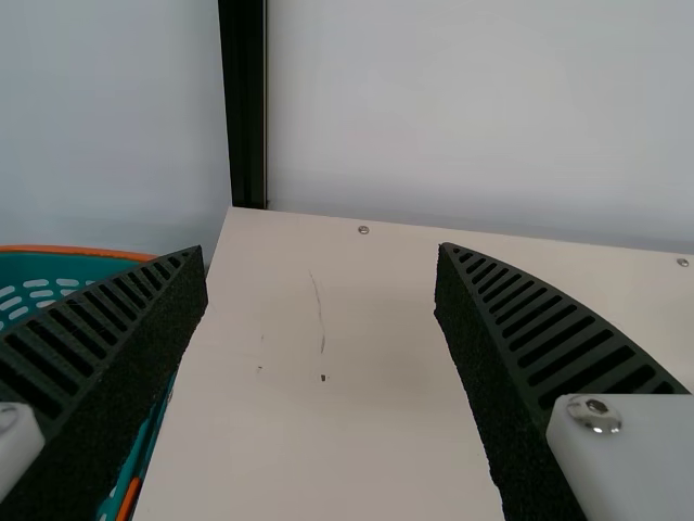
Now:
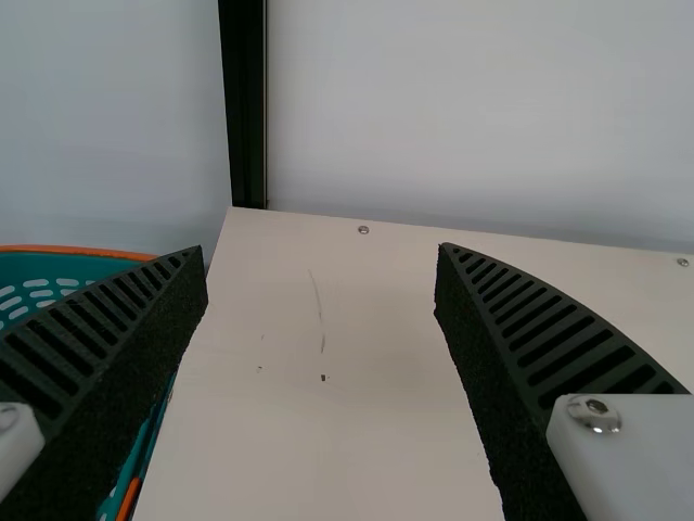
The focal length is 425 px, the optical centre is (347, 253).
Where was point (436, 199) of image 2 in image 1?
[436, 199]
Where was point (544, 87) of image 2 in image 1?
[545, 87]
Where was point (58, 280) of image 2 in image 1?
[57, 280]
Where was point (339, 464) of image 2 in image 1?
[339, 465]
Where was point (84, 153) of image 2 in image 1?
[83, 153]
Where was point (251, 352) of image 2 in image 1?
[250, 352]
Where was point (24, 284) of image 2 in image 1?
[24, 285]
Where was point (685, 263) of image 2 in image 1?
[685, 263]
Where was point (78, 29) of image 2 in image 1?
[78, 29]
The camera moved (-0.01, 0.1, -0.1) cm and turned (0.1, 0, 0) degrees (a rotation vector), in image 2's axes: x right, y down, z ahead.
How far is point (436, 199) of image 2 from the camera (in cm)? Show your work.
Same point in image 1: (436, 199)
Lens distortion: small
Without the rotation = (436, 199) rotated by (-0.1, 0, 0) degrees = (436, 200)
Disparity in y = 200 − 199 = 1 px, too small to triangulate
Depth ≈ 59.4 cm
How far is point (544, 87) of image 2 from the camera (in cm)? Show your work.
Same point in image 1: (545, 87)
Lens distortion: small
Without the rotation = (545, 87) rotated by (-0.1, 0, 0) degrees = (545, 88)
Disparity in x = 545 − 544 = 1 px, too small to triangulate
Depth ≈ 48.3 cm
